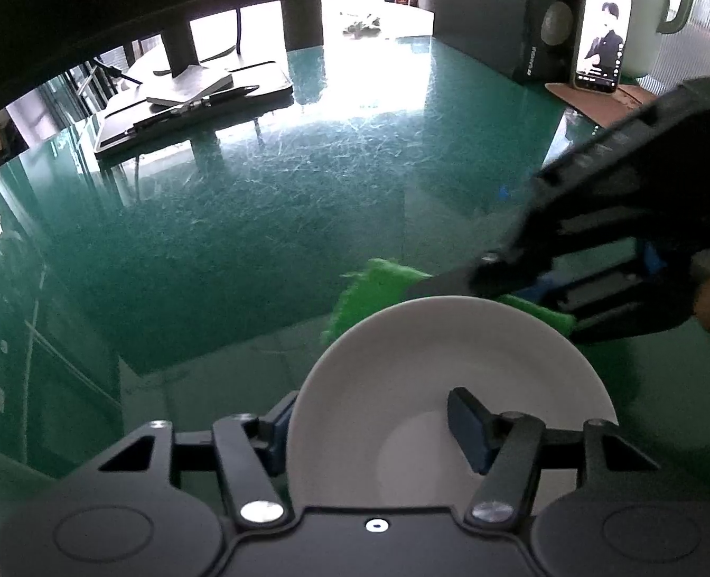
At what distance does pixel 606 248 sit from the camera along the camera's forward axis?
0.242 m

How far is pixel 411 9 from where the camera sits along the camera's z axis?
83.9 cm

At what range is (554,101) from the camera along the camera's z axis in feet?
1.275

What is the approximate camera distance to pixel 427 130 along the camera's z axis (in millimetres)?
331

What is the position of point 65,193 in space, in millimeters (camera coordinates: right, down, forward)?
(-299, -100, 314)

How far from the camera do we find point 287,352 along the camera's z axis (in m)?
0.202

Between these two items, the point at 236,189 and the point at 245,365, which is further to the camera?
the point at 236,189

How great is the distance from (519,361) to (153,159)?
353 millimetres

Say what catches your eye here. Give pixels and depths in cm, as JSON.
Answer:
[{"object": "green table", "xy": [246, 214], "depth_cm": 26.8}, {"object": "speaker", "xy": [557, 8], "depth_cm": 34.8}, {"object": "phone", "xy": [602, 37], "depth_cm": 35.7}, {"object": "white bowl", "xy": [446, 389], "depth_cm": 13.5}, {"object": "green cloth", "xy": [372, 287], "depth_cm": 17.4}, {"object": "laptop", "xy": [262, 78], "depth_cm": 39.9}]

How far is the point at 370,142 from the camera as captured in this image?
12.57 inches

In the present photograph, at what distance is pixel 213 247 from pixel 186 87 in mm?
265

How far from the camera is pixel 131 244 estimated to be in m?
0.258

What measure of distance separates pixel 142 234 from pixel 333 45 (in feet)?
1.347

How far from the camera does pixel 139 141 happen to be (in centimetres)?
35.0

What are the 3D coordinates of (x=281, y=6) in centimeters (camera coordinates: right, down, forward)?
(-14.0, -50.8, 56.6)

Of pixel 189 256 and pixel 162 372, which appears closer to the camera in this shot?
pixel 162 372

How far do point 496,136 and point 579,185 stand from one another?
0.251 metres

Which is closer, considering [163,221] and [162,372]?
[162,372]
